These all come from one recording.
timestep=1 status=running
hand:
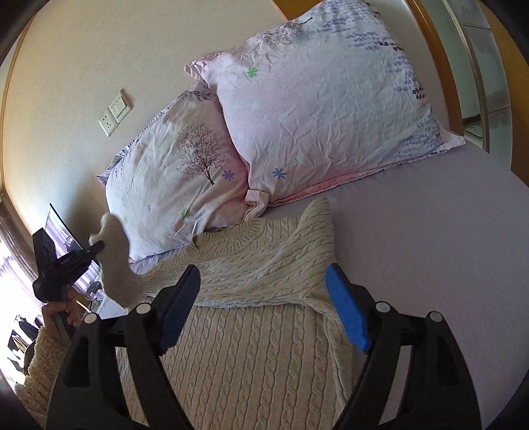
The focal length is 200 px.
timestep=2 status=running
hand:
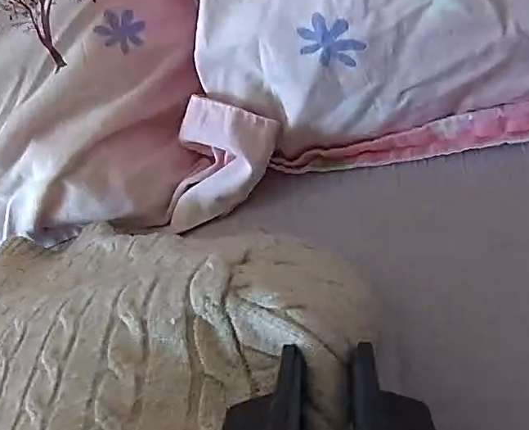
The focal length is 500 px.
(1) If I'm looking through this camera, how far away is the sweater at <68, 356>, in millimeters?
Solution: 165
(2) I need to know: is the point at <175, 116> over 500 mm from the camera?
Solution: No
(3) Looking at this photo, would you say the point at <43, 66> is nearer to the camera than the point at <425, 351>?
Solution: No
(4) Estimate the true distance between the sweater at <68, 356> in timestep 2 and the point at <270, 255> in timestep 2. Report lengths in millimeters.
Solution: 82
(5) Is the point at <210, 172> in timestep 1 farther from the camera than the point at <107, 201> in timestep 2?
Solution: Yes
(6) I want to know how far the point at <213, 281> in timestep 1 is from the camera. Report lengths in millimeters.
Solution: 325
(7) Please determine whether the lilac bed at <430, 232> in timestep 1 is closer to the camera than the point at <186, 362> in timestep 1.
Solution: Yes
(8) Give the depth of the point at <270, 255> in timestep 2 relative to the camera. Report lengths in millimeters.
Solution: 155
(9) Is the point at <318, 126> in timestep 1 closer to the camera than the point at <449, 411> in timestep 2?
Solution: No
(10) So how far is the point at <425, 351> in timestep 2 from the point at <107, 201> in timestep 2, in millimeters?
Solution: 189
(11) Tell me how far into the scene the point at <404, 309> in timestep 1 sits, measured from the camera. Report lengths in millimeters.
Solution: 143
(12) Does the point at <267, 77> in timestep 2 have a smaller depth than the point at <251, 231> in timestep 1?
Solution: Yes
